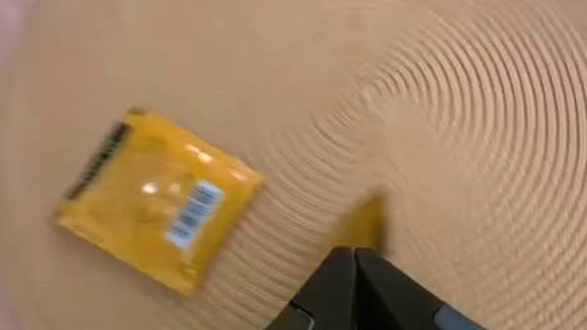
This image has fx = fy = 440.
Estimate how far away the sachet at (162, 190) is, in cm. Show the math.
Actual size ≈ 6.5 cm
Endpoints: (122, 261), (194, 135)
Apparent size = sqrt((194 - 122)^2 + (261 - 135)^2) = 145 px
Depth = focal length * actual size / apparent size = 440 * 6.5 / 145 = 19.7 cm
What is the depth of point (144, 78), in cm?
22.4
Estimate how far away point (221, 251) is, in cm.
19.7
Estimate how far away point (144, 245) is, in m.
0.191
